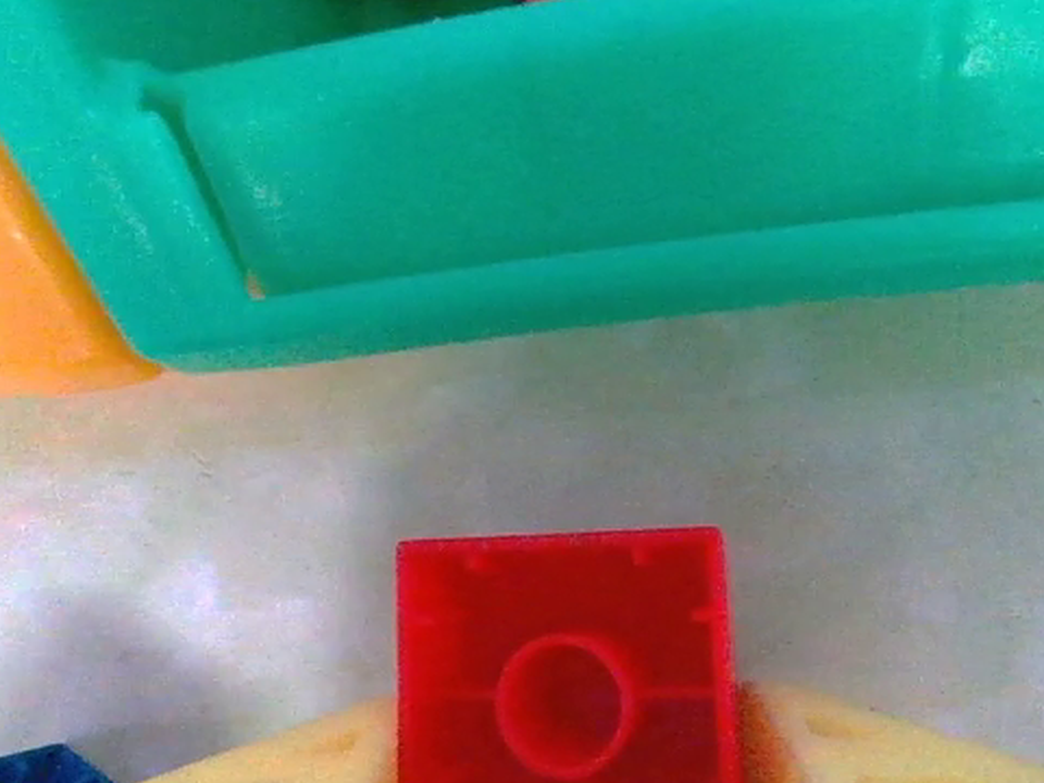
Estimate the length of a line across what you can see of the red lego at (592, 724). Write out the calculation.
Actual span ≈ 3.1 cm
Edge pixels: (401, 724), (736, 724)
Span in the image = 736 - 401 = 335 px
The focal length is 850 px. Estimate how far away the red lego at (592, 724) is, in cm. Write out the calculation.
Distance = focal length * actual span / span in the image = 850 * 3.1 / 335 = 7.9 cm
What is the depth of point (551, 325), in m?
0.08
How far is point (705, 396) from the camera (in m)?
0.10
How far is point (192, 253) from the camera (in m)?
0.07
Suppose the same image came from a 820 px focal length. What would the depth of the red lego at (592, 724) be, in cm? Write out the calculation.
Distance = focal length * actual span / span in the image = 820 * 3.1 / 335 = 7.6 cm
